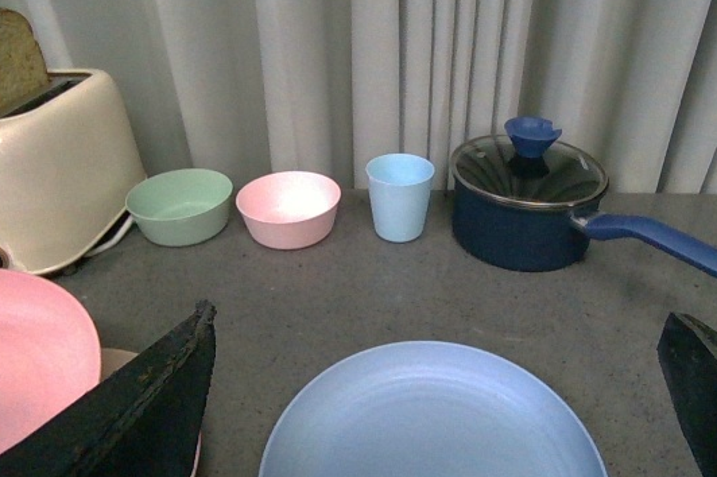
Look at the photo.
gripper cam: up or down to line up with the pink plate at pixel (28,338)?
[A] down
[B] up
A
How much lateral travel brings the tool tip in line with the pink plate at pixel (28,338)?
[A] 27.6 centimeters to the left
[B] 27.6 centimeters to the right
A
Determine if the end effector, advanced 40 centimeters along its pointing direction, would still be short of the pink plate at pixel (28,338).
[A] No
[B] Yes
A
